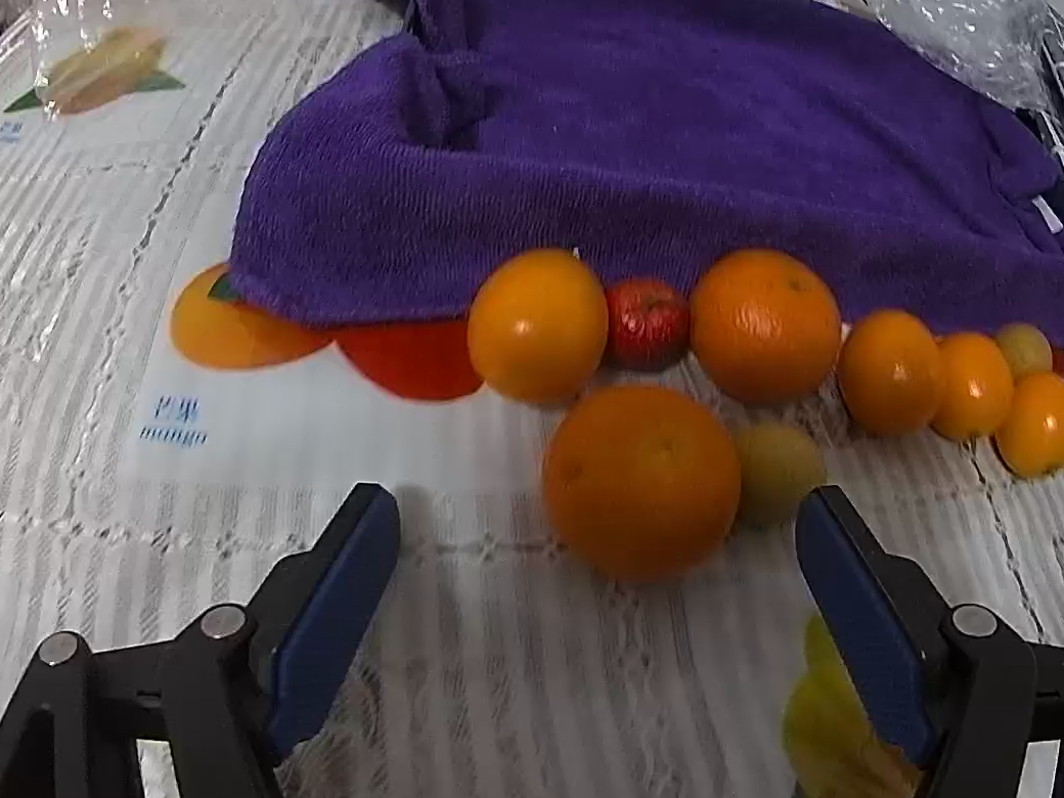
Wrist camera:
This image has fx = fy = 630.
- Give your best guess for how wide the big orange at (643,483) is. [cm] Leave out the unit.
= 3.9
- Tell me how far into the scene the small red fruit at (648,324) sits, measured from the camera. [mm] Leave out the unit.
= 153
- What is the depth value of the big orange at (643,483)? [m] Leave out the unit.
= 0.110
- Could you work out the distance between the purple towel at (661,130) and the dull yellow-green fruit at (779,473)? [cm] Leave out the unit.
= 14.7
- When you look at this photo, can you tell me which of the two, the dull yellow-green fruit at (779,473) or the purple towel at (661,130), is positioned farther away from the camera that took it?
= purple towel
